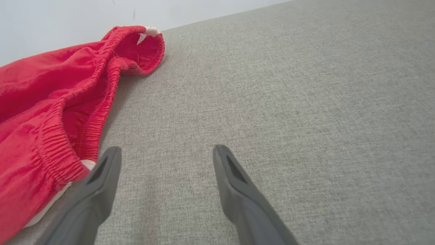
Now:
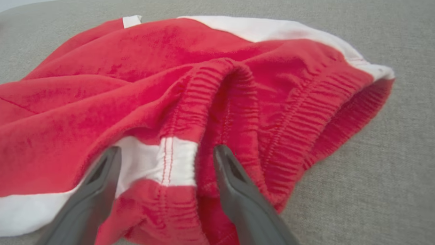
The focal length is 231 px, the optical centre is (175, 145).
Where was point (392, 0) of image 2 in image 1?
[222, 24]
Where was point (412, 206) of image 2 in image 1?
[244, 138]
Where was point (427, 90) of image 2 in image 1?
[245, 69]
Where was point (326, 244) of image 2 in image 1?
[193, 182]
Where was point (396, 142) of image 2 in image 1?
[229, 104]
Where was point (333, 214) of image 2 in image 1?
[195, 161]
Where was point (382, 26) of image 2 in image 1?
[215, 41]
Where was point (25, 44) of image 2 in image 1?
out of view
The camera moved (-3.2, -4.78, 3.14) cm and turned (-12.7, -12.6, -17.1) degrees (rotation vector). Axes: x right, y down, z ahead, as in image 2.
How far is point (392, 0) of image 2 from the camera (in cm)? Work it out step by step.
Same point in image 1: (222, 24)
Lens distortion: too large to triangulate
Depth by eye ~ 21.1 cm
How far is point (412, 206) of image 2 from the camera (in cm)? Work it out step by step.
Same point in image 1: (244, 138)
Lens distortion: too large to triangulate
Depth by eye ~ 10.6 cm
